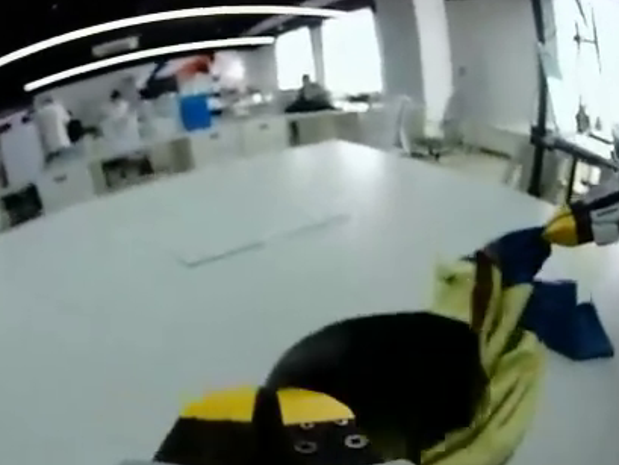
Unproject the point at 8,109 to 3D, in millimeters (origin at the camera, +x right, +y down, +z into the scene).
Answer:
(-5270, -2394, 3561)

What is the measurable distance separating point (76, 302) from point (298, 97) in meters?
2.70

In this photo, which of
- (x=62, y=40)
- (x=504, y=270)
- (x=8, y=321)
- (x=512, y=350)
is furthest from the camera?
(x=62, y=40)

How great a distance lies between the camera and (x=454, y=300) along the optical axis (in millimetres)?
332

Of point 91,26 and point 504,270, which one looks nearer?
point 504,270

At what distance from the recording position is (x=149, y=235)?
55.2cm

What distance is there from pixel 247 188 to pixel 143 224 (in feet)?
0.87

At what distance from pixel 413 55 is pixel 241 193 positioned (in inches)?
157.03

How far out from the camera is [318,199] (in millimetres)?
659

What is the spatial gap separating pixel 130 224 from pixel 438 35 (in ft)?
14.89

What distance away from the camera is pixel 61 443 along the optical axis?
171 mm

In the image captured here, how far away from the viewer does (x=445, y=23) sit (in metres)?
3.56

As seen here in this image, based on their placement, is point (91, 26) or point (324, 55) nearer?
point (91, 26)

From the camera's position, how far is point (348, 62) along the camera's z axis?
4989 millimetres

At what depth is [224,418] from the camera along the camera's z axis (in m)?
0.09

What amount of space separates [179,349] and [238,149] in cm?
217.1

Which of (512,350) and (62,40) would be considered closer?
(512,350)

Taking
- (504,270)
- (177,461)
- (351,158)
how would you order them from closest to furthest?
(177,461) < (504,270) < (351,158)

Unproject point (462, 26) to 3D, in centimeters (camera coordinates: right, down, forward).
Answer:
(238.9, -304.2, 368.4)

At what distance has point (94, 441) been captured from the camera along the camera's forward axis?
0.18 meters

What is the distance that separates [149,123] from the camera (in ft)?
6.54

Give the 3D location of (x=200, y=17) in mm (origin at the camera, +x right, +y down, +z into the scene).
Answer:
(-1790, -3937, 4643)

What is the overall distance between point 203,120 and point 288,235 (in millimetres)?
2046
